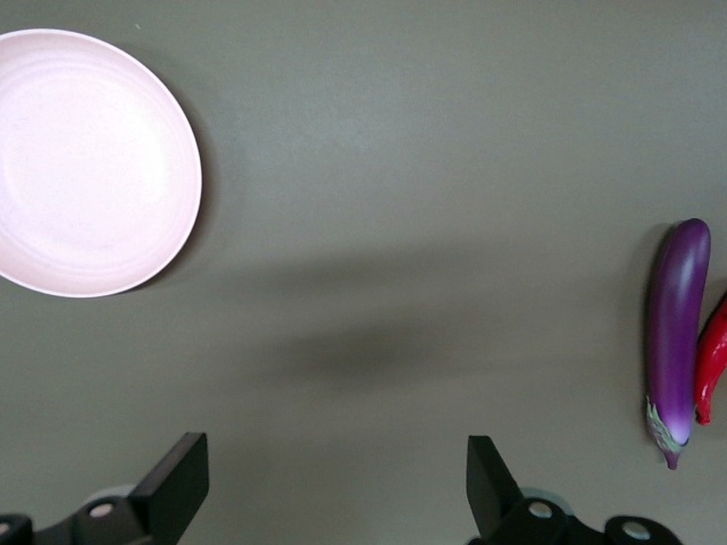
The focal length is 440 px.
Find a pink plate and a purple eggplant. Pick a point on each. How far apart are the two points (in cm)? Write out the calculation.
Pink plate: at (102, 173), depth ≈ 34.9 cm
Purple eggplant: at (679, 273), depth ≈ 38.3 cm
Gap across the image ≈ 49.3 cm
Depth gap = 38.3 - 34.9 = 3.4 cm
Total distance = √(gap across the image² + depth gap²) = √(49.3² + 3.4²) = 49.4 cm
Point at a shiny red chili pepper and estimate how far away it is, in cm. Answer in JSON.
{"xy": [705, 358], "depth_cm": 42.2}
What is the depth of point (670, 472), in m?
0.46
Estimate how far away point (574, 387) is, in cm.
42.9
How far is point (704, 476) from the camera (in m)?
0.46
